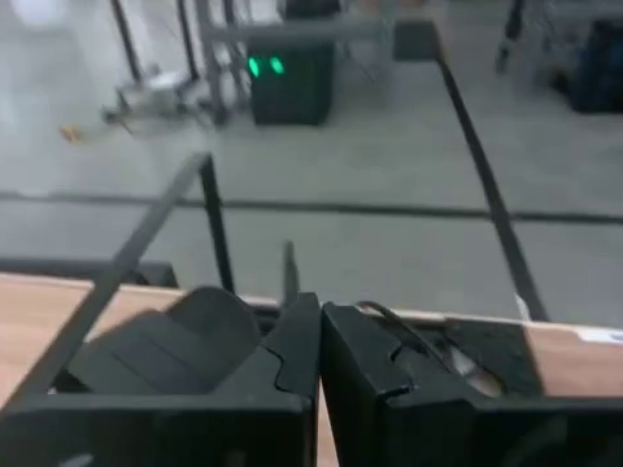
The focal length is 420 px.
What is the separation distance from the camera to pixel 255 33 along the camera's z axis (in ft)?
8.569

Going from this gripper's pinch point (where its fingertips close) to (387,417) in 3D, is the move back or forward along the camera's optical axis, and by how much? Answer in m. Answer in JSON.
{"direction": "back", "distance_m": 0.051}

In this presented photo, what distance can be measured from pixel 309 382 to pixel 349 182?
2.213m

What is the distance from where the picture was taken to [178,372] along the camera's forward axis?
231 mm

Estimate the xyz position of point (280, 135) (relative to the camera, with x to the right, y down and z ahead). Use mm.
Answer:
(-202, -635, 2728)

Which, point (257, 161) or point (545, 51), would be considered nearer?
point (257, 161)

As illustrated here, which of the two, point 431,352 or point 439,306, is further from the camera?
point 439,306

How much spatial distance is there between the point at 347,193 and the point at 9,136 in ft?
8.297

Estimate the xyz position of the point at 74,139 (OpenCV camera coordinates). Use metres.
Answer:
(-1.657, -0.659, 2.810)

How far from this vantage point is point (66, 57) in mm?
4172

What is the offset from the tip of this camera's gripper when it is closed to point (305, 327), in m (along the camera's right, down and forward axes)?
(-0.003, -0.001, -0.027)

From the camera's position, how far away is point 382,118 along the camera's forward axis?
9.510 ft

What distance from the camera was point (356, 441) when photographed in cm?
7.3

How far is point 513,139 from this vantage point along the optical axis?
2.577m

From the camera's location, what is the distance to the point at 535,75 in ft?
10.149

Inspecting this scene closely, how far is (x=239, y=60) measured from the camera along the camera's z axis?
9.885ft

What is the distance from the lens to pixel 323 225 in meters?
1.937

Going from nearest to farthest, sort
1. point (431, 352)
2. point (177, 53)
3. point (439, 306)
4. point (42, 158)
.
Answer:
point (431, 352) → point (439, 306) → point (42, 158) → point (177, 53)

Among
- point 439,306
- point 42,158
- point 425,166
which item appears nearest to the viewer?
point 439,306

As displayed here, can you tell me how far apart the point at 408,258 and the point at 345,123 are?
1393 millimetres

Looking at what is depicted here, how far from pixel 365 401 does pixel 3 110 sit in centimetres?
423.4

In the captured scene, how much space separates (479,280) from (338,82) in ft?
7.173

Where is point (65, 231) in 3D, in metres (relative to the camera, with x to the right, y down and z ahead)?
(-1.215, -0.010, 1.978)

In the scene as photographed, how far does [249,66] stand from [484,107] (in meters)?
1.624

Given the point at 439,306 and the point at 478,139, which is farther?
the point at 478,139

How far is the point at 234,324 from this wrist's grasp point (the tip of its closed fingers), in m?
0.182

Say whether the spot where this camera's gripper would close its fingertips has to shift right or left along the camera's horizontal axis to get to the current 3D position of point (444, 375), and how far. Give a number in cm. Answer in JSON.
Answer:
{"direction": "right", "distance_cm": 1.9}
